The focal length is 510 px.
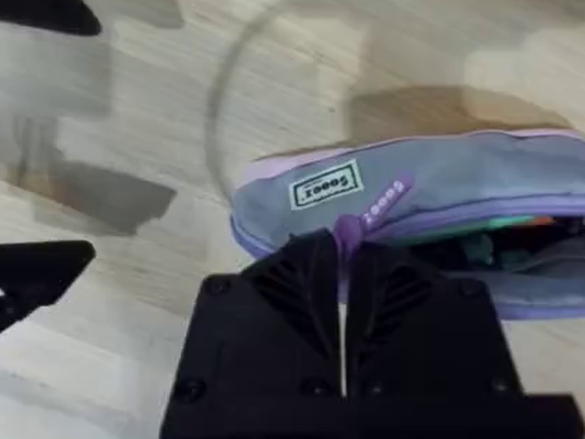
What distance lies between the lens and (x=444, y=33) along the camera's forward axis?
0.284 m

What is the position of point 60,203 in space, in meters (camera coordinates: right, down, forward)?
(-0.148, -0.010, 0.340)

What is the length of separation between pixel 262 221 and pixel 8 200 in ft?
0.665

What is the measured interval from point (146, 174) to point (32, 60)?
0.301 feet

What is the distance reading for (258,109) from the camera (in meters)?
0.308

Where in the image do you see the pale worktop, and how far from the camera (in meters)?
(101, 384), 0.381 meters

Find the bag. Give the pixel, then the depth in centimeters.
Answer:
[447, 218], 19.9 centimeters

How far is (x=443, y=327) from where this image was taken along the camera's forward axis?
0.461 feet

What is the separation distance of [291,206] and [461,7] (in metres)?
0.158

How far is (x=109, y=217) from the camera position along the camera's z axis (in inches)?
13.38

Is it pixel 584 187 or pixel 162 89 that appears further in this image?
pixel 162 89

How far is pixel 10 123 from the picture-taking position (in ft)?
1.070

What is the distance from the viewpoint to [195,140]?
318 millimetres

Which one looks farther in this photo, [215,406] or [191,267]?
[191,267]

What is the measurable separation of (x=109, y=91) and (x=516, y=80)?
0.243 metres

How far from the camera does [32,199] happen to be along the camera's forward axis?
0.340 meters

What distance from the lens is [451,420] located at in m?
0.105

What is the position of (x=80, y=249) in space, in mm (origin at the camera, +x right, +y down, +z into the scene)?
(-95, 13, 240)

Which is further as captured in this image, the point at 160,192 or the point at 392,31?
the point at 160,192
